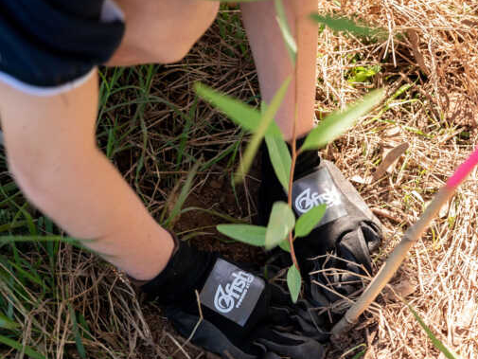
**Question:** Tell me the distance from the viewpoint to the glove cuff near (180, 273).
**Answer:** Its depth is about 77.9 cm.

**Question:** Work out which of the black glove near (236, 313) and the plant stem near (293, 147) is closer to the camera.
**Answer:** The plant stem is nearer.

**Question:** What's the minimum gripper opening that fits around the black glove near (236, 313)?
**Answer:** Around 10.0 cm across.

**Question:** How wide is the glove cuff near (180, 273) where the fingers would close on it?
**Answer:** Looks like 7.6 cm.

